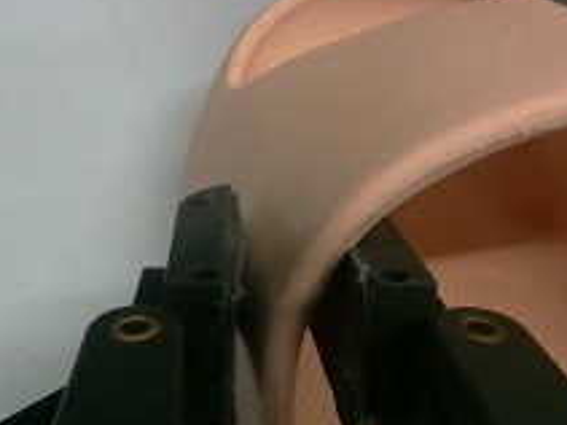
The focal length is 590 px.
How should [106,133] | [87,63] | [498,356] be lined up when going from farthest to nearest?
[87,63] > [106,133] > [498,356]

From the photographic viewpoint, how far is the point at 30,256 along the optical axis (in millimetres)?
156

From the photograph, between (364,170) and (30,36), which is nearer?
(364,170)

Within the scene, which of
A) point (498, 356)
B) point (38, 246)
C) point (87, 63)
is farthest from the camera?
point (87, 63)

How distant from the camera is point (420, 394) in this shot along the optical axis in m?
0.076

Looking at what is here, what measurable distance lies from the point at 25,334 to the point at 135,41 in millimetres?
132

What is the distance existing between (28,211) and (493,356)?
14.0cm

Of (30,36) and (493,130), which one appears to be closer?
(493,130)

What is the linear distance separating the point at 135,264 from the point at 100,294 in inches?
0.52

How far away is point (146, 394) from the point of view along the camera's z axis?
60 mm

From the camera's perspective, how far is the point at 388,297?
2.97 inches

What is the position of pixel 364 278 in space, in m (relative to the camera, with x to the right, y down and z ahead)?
(0.010, 0.009, 0.077)

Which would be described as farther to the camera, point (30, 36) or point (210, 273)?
point (30, 36)

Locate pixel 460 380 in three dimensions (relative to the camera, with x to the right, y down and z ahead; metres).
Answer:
(0.019, 0.018, 0.065)

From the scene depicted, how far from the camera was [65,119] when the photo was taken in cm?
19.4

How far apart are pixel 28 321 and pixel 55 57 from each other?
0.375 ft

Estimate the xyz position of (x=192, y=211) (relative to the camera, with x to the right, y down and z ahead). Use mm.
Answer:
(-15, 0, 96)

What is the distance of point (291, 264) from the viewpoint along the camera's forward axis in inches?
3.40

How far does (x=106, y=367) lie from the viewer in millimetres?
63

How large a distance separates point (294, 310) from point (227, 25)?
0.187 m

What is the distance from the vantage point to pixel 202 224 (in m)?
0.093

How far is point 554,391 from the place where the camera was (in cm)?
6.3

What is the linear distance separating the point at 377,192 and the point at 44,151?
135 mm
